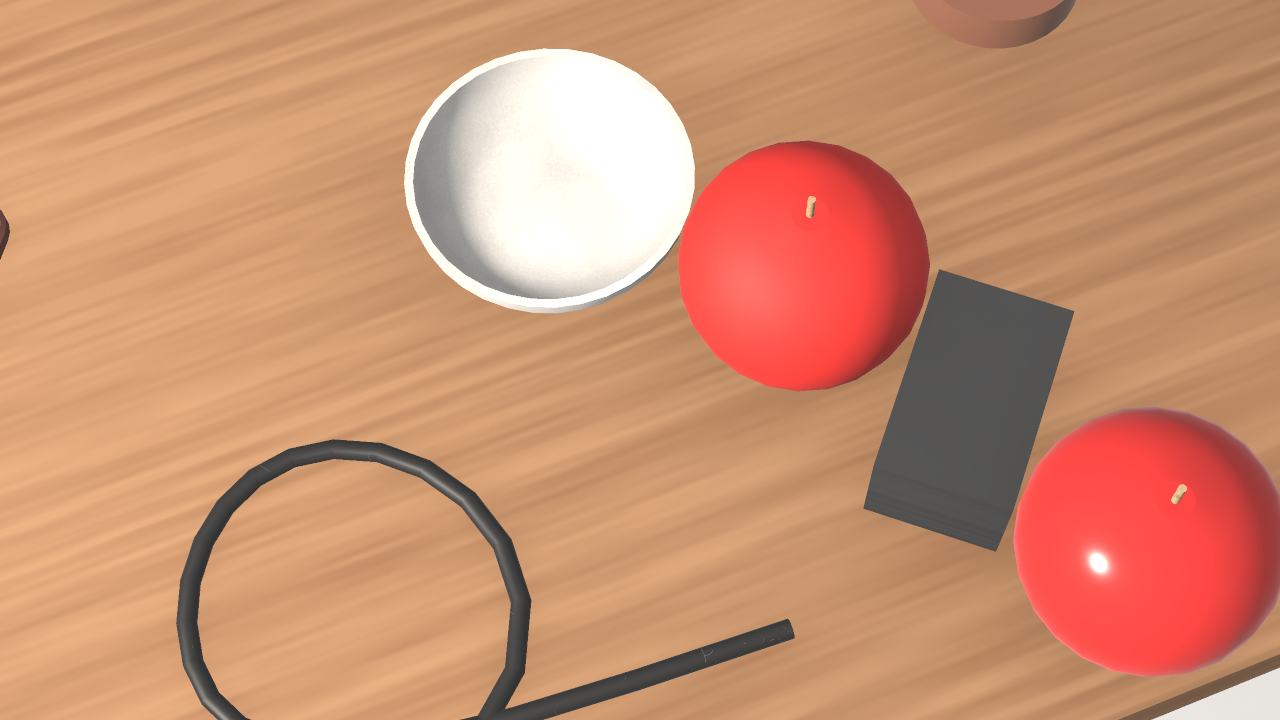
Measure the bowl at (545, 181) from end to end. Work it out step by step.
Physical span ~ 9.7 cm
Opposite edges: (423, 243), (677, 116)
Span in pixels = sqrt((677 - 423)**2 + (243 - 116)**2) = 284 px
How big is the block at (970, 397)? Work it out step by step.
Physical span ~ 8.1 cm
Opposite edges: (930, 530), (1004, 290)
Span in pixels = sqrt((1004 - 930)**2 + (530 - 290)**2) = 251 px
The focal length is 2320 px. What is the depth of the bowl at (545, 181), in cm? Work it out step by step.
Distance = focal length * physical span / span in pixels = 2320 * 9.7 / 284 = 79.2 cm
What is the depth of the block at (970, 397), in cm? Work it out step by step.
Distance = focal length * physical span / span in pixels = 2320 * 8.1 / 251 = 74.9 cm
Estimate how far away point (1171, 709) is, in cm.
76.1
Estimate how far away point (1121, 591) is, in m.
0.683
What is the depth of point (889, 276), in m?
0.726
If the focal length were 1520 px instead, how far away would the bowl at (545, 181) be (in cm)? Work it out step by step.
Distance = focal length * physical span / span in pixels = 1520 * 9.7 / 284 = 51.9 cm
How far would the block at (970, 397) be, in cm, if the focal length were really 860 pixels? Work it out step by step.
Distance = focal length * physical span / span in pixels = 860 * 8.1 / 251 = 27.8 cm
